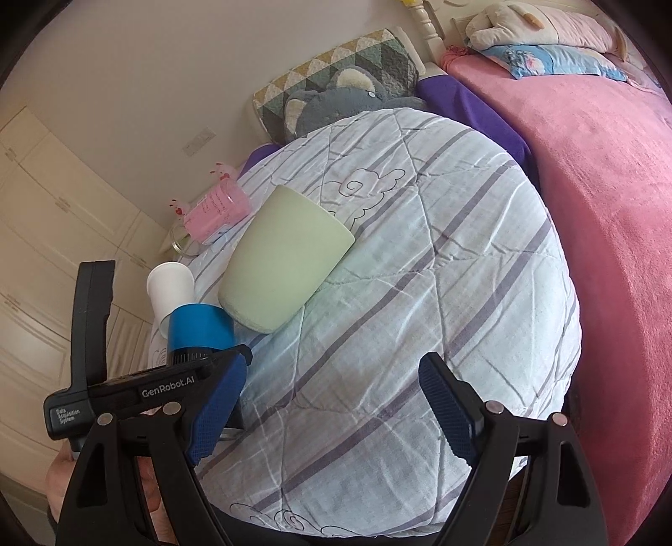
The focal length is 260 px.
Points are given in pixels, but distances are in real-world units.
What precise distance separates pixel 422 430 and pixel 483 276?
4.03 inches

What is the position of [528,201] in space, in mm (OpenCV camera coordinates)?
(156, -69, 153)

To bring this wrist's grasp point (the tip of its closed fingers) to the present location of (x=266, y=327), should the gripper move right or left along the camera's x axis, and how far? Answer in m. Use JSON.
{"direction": "left", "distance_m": 0.051}

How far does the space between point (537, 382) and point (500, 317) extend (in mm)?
48

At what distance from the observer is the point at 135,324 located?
5.076ft

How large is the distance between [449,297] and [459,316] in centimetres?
1.5

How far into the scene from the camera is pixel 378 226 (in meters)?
0.216

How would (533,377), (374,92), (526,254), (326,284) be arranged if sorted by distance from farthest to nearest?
1. (374,92)
2. (326,284)
3. (526,254)
4. (533,377)

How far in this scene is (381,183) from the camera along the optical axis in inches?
9.57

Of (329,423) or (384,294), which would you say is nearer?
(329,423)

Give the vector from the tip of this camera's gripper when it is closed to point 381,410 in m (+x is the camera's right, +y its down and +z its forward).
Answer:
(0.029, 0.036, 0.012)

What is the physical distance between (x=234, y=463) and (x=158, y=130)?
174.8cm

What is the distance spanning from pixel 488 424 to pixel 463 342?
7.8 cm

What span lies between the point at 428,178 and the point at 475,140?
0.263 ft

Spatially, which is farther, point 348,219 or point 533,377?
point 348,219

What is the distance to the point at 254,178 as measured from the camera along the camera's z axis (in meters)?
0.433

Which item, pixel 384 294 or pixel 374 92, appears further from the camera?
pixel 374 92

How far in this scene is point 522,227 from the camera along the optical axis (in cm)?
14.7

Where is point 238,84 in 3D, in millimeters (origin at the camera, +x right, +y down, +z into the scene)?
(-455, -1001, 921)

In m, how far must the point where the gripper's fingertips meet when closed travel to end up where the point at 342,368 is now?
0.044

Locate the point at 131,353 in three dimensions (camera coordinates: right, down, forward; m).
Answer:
(-1.477, 0.479, 1.454)

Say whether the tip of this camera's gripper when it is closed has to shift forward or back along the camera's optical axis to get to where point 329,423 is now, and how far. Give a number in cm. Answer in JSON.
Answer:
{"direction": "forward", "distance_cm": 2.4}

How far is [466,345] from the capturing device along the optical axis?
0.134 m

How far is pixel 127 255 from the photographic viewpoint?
156.5 cm

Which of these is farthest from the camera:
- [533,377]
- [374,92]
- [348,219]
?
[374,92]

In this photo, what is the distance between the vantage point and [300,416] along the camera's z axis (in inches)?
6.58

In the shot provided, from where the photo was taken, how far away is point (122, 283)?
4.917ft
